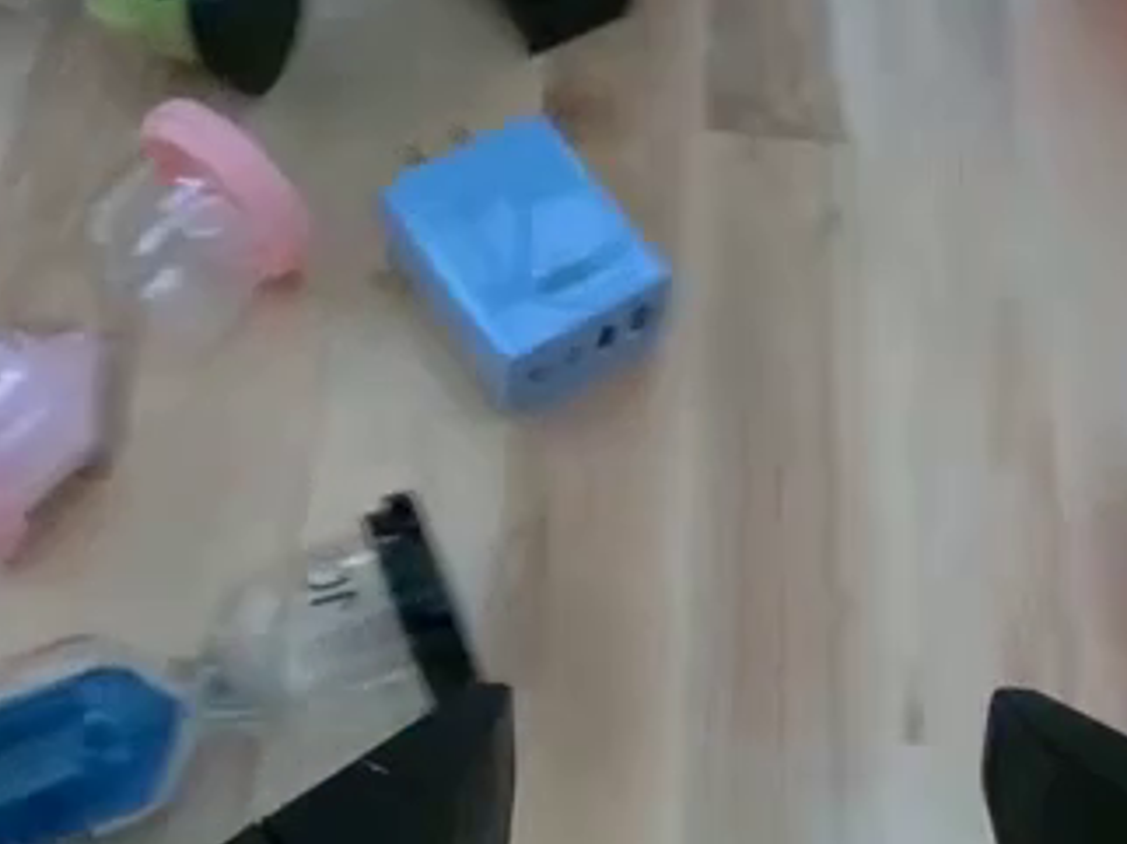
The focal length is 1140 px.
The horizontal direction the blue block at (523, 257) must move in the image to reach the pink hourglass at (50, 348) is left.
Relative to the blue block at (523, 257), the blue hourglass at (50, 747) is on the left in the image.
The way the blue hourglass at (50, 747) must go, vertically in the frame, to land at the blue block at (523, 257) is up.
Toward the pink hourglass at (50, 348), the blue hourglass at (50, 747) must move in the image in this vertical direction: up.
